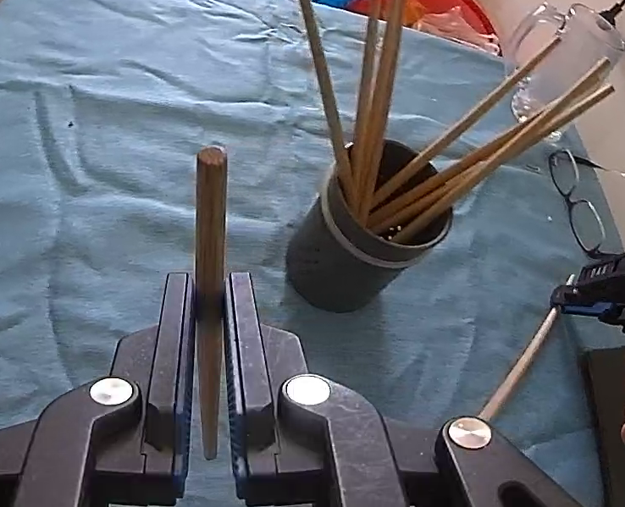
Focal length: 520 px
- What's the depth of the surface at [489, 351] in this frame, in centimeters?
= 39.6
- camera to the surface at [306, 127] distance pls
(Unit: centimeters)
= 45.0
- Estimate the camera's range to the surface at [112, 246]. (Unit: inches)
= 13.1
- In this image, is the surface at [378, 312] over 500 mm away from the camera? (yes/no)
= No
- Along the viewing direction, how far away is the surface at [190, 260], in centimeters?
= 35.0
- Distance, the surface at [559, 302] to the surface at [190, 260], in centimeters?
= 31.8
